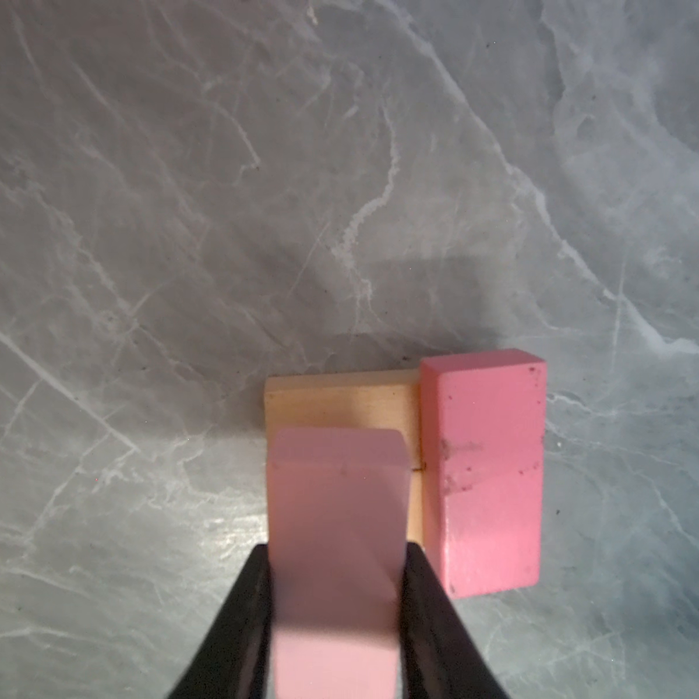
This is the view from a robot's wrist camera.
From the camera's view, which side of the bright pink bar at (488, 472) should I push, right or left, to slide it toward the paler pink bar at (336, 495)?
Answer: right
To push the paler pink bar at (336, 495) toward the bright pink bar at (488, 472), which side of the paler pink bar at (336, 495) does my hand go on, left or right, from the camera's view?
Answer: left
